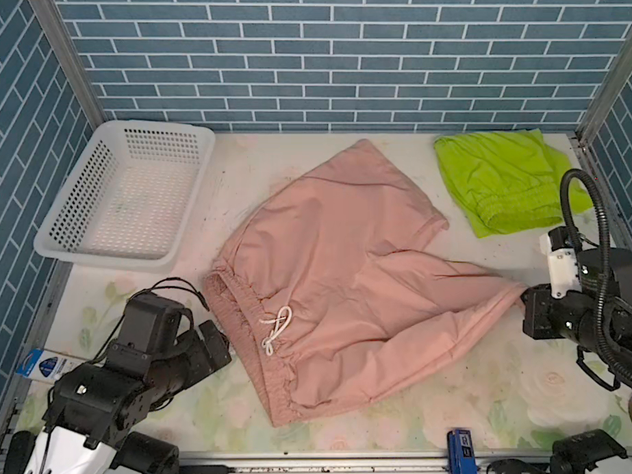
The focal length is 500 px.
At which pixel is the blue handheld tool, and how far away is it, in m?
(461, 444), 0.765 m
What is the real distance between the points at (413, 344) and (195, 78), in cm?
75.4
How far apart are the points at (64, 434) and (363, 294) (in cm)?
56.3
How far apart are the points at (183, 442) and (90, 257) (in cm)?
35.7
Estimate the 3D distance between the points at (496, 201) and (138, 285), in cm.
74.8
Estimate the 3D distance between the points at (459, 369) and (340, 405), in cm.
22.9
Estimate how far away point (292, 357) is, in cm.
86.6
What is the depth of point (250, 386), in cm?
86.0
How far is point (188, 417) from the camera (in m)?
0.827
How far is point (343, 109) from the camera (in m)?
1.241
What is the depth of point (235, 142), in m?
1.250
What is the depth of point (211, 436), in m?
0.806
